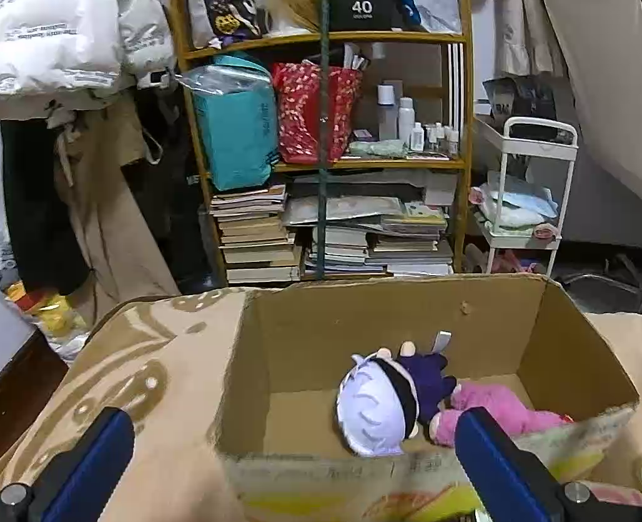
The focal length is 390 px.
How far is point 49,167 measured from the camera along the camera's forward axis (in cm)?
71.5

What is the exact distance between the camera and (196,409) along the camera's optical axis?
12.29 inches

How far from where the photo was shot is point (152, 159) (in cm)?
96.2

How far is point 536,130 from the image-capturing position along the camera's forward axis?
71.1 cm

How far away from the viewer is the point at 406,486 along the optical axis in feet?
0.547

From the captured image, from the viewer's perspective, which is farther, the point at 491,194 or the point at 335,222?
the point at 335,222

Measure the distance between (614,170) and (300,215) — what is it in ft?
2.846

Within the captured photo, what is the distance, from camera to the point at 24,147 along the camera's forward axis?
0.657 m

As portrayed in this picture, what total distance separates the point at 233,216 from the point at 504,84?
754 mm

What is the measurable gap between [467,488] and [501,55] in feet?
3.862

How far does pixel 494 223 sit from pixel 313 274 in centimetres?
52.3

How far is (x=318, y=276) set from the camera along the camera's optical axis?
941 millimetres

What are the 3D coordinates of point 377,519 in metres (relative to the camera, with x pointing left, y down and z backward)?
(-0.036, 0.151, -0.189)

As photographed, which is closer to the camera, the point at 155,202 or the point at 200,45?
the point at 200,45

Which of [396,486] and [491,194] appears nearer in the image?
[396,486]

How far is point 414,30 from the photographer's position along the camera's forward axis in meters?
0.795

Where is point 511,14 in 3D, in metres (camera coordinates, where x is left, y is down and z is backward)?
(-0.549, -0.714, -0.833)

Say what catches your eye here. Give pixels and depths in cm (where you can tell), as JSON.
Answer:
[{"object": "white puffer jacket", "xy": [64, 17], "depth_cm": 46.5}, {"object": "white trolley", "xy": [526, 192], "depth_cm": 88.9}, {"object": "pink plush", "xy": [510, 414], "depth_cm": 23.8}, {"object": "open cardboard box", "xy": [363, 317], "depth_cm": 28.9}, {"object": "white-haired doll", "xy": [376, 408], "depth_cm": 24.5}, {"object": "mattress", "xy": [632, 49]}]
